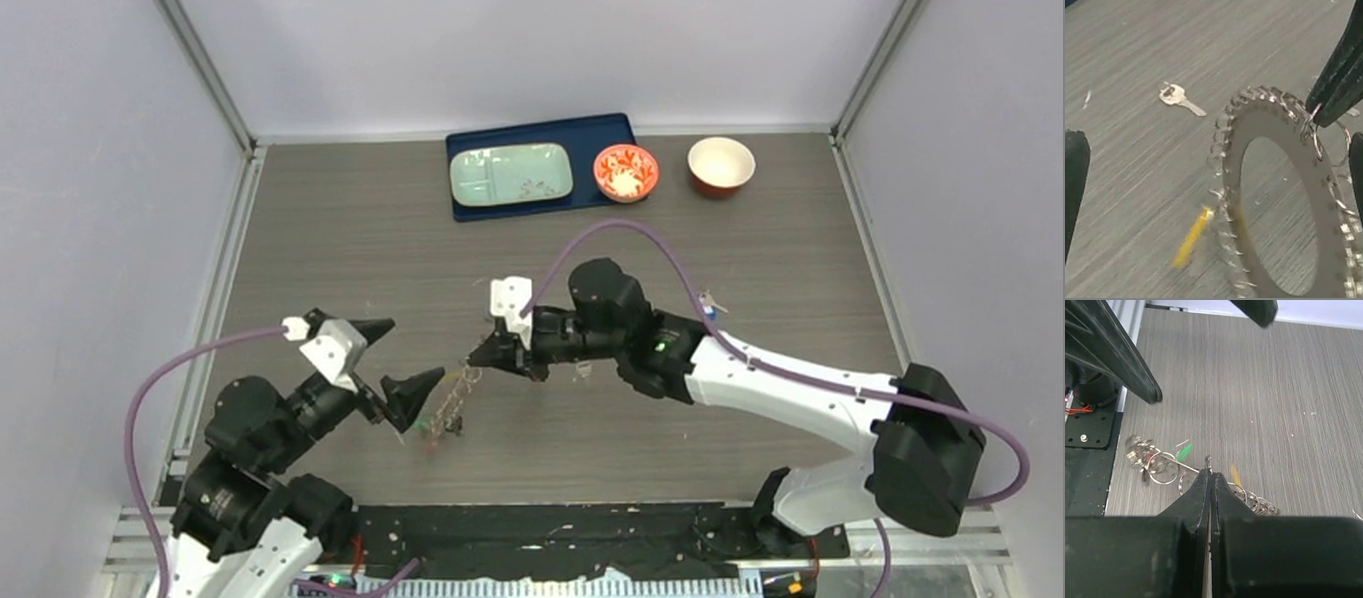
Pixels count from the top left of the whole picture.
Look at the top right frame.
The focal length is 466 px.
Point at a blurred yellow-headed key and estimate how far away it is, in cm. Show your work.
Position in the image: (1193, 235)
Endpoints: (1177, 268), (1209, 207)
Size in the image = sqrt((1209 - 1177)**2 + (268 - 207)**2) = 69 px
Real size ~ 5.5 cm
Distance = focal length * real size / size in the image = 466 * 5.5 / 69 = 37.1 cm
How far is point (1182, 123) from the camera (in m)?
0.452
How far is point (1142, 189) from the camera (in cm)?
40.9
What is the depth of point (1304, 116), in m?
0.201
